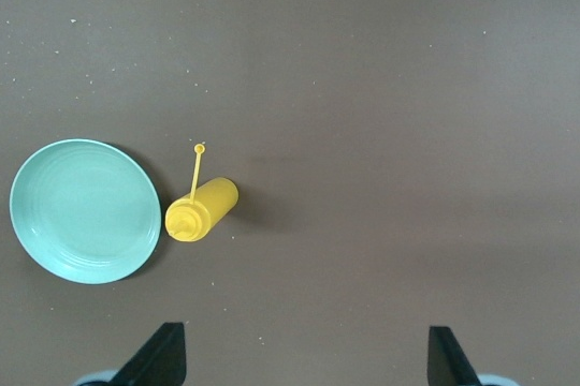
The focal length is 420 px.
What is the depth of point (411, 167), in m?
0.57
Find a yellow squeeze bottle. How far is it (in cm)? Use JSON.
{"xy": [192, 214], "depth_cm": 42.9}
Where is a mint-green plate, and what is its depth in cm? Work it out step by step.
Position in the image: (85, 209)
Edges: (85, 139), (85, 282)
Size in pixels = 282 - 139 = 143 px
Real size ≈ 19.7 cm
Distance from the camera = focal length * real size / size in pixels = 420 * 19.7 / 143 = 57.9 cm
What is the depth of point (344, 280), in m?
0.60
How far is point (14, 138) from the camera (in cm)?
55.6
